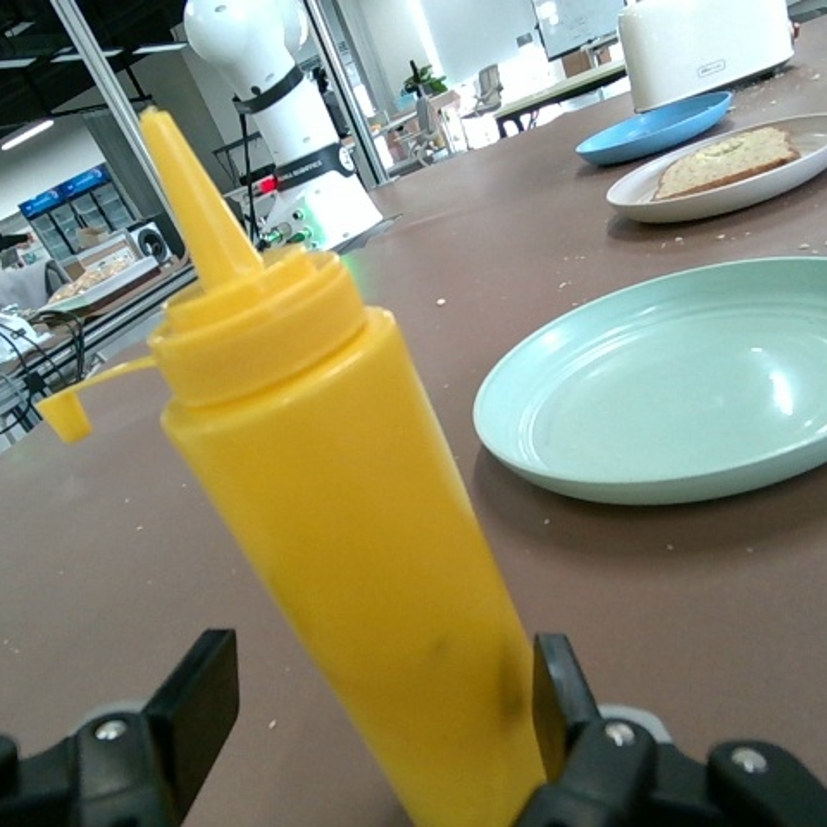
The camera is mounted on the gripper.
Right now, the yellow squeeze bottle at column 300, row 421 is 9 centimetres from the gripper tips.
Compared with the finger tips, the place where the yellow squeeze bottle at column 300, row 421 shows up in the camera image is higher.
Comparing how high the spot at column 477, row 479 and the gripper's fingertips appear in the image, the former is higher.
